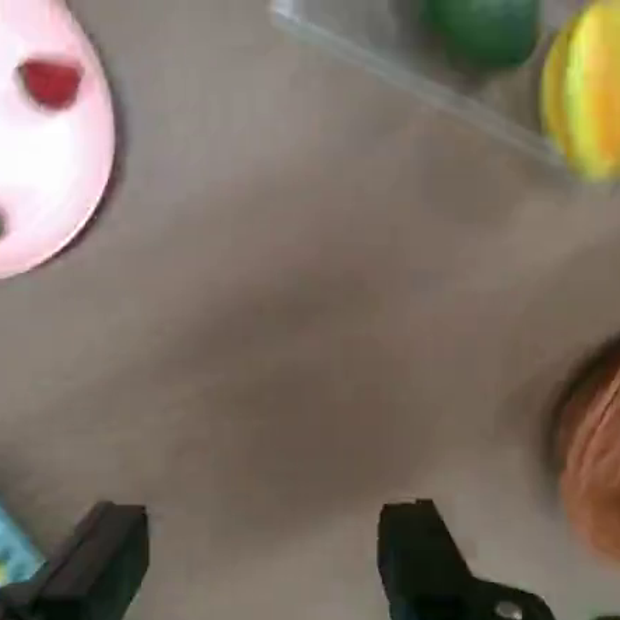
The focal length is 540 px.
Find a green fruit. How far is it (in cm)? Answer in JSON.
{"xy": [491, 34], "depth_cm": 30.4}
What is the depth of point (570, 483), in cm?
45.2
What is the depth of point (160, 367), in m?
0.429
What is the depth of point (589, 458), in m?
0.443
